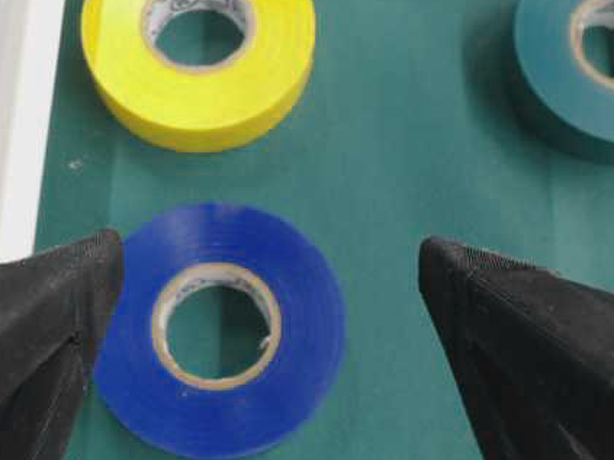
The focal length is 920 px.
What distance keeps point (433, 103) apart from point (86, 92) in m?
0.115

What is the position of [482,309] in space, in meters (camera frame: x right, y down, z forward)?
(0.023, 0.011, 0.125)

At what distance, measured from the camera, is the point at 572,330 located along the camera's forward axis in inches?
3.95

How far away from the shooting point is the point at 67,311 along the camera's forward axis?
0.123 metres

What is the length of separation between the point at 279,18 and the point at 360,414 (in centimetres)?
12.5

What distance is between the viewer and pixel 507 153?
1.002 ft

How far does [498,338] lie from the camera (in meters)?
0.120

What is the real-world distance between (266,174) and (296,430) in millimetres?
84

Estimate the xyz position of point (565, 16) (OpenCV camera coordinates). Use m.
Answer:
(0.084, -0.069, 0.303)

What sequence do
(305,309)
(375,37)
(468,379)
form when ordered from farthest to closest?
1. (375,37)
2. (305,309)
3. (468,379)

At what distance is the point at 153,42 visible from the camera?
0.304 meters

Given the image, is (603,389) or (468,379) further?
(468,379)

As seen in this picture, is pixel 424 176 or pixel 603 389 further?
pixel 424 176

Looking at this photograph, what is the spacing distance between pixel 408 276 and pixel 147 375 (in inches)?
3.43

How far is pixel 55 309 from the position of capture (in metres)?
0.117

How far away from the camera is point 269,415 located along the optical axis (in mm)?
256

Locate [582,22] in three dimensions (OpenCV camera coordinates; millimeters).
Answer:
(90, -68, 306)

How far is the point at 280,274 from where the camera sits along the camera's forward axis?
269mm

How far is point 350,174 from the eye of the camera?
0.980ft

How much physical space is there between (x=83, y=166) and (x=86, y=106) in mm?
21

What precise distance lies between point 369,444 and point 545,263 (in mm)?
80

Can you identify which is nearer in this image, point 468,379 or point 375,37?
point 468,379

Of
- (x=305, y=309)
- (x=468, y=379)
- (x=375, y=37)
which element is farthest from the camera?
(x=375, y=37)
